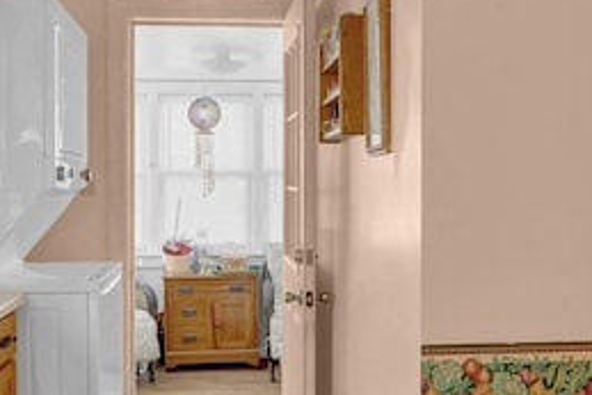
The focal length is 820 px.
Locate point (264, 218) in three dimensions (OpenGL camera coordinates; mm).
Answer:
(-273, -170, -6844)

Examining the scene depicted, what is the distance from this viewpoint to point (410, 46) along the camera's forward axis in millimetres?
1906

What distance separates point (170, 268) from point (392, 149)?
412cm

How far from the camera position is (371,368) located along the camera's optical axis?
2.38 m

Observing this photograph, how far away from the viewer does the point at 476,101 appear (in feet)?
5.87

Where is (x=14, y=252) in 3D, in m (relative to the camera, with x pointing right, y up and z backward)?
(-1.09, -0.21, -3.15)

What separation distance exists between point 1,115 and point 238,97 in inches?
157

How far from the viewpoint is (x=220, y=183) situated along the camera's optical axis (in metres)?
6.84

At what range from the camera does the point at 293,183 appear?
3.65 m

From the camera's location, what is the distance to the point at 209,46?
567 centimetres

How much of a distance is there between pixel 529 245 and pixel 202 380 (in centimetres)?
402

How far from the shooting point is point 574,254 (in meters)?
1.83

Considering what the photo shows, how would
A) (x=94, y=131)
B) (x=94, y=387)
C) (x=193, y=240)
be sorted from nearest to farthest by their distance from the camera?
1. (x=94, y=387)
2. (x=94, y=131)
3. (x=193, y=240)

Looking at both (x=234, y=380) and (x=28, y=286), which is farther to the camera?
(x=234, y=380)

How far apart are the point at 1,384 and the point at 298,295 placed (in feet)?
3.69

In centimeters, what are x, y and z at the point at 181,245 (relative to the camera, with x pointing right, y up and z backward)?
(-86, -36, -609)

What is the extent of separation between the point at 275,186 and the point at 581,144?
510 cm

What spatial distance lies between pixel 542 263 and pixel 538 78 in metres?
0.41

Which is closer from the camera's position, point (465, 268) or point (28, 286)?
point (465, 268)

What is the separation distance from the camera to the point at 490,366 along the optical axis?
1805 mm

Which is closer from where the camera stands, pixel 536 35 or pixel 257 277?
pixel 536 35

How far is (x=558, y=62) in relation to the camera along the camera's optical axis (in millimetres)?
1803

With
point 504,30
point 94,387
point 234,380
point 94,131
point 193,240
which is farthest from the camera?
point 193,240
